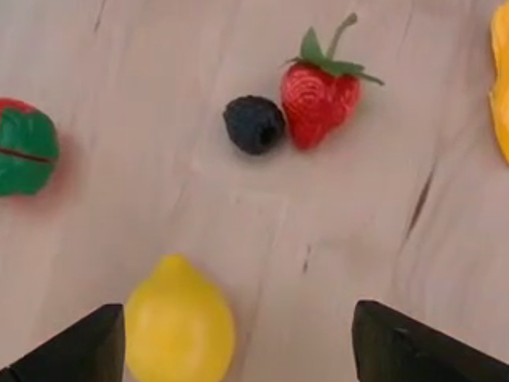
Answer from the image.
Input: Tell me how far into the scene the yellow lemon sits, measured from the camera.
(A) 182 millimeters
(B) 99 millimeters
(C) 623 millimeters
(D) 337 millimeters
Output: (A)
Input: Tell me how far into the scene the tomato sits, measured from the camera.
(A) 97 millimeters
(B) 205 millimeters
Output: (B)
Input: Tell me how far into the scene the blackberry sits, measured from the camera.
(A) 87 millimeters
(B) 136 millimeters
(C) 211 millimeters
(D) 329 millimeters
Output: (C)
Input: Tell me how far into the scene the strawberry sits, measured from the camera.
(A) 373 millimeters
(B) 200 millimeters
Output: (B)
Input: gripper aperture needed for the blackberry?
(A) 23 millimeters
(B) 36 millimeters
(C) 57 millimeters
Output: (A)
